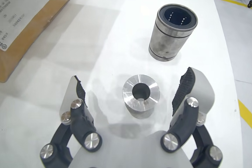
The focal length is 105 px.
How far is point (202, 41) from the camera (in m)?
0.20
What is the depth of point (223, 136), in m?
0.13
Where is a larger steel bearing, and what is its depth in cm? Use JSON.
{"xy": [173, 31], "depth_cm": 12.0}
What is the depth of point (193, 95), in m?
0.08
